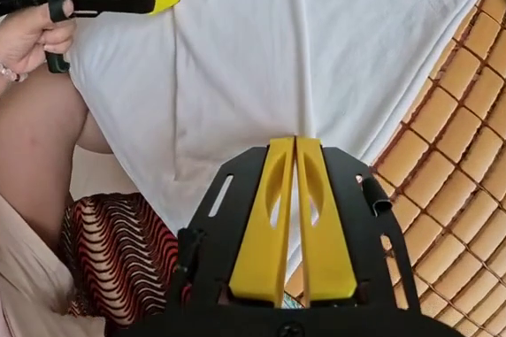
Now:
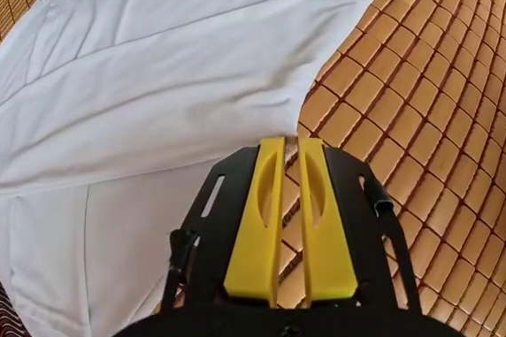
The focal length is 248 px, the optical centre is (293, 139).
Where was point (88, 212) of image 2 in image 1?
[308, 31]
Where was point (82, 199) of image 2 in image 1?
[297, 21]
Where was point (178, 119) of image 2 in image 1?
out of view
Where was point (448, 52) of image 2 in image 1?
out of view
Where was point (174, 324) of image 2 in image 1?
on the gripper
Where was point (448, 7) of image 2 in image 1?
out of view
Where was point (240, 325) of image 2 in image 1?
on the gripper
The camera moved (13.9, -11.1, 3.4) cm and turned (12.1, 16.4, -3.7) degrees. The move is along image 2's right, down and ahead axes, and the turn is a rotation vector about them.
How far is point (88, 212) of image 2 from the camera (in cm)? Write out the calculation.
Same point in image 1: (308, 31)
Lens distortion: too large to triangulate
Depth by eye ≈ 16.9 cm
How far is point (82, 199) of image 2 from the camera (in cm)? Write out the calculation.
Same point in image 1: (297, 21)
Lens distortion: too large to triangulate
Depth by eye ≈ 17.2 cm
